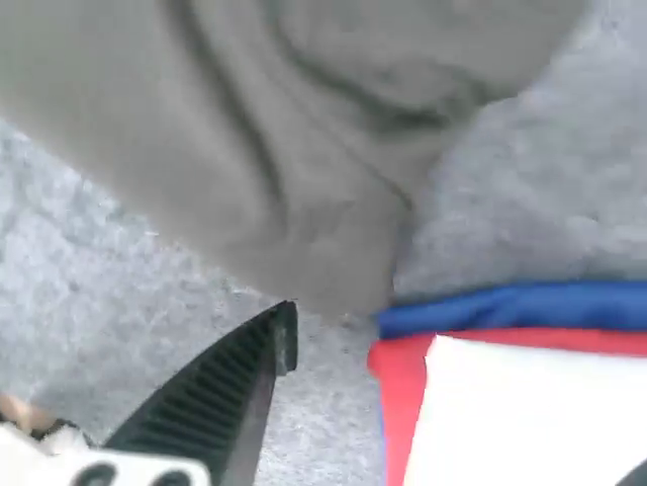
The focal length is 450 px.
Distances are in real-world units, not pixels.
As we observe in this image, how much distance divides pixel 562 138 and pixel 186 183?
15.1 centimetres

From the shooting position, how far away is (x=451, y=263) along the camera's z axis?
7.98 inches

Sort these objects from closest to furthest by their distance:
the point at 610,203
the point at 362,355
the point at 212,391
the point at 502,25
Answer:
the point at 212,391 < the point at 502,25 < the point at 610,203 < the point at 362,355

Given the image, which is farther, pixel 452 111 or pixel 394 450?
pixel 394 450

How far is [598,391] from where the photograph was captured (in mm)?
159

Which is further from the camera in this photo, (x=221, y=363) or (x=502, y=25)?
(x=502, y=25)

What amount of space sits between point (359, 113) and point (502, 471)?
5.76 inches

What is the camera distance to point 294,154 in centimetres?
18.3

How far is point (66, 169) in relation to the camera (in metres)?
0.188

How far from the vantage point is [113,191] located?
0.191m

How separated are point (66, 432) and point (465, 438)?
0.208m

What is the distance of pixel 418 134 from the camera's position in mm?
178

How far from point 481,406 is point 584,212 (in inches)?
3.63

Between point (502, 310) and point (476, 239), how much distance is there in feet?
0.109

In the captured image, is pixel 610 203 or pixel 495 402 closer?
pixel 495 402

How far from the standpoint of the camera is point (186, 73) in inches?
6.71

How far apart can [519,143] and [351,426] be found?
0.548ft

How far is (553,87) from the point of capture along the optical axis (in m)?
0.169

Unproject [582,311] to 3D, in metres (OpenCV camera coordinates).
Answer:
(0.106, 0.029, 0.194)

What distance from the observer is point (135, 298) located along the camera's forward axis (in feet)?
0.701

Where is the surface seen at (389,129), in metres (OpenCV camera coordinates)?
(0.022, -0.045, 0.178)

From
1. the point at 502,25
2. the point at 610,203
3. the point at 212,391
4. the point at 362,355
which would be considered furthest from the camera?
the point at 362,355

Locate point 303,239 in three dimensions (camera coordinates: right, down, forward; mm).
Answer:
(-13, -2, 199)
